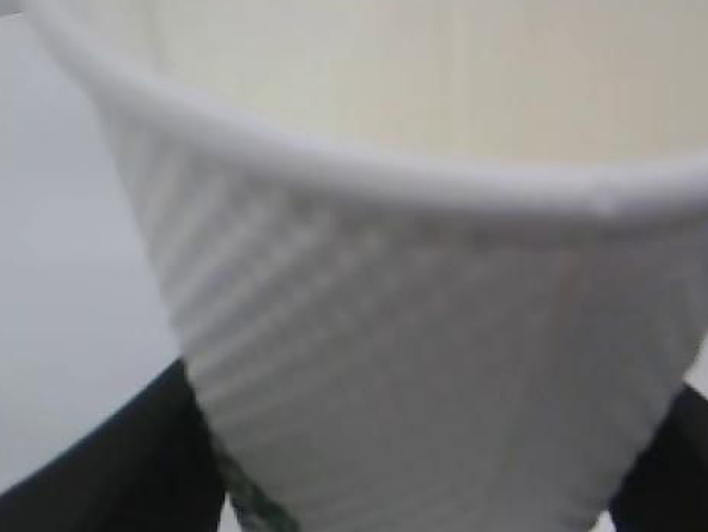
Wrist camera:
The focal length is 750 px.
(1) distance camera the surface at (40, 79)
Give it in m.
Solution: Maybe 0.578 m.
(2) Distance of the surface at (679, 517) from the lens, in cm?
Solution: Estimated at 9.0 cm.
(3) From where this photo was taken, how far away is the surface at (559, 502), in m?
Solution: Roughly 0.084 m.
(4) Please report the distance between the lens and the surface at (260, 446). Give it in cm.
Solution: It's roughly 8.2 cm from the lens.
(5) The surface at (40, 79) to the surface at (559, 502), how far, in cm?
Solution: The distance is about 58.3 cm.
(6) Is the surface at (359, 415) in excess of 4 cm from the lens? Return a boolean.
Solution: True
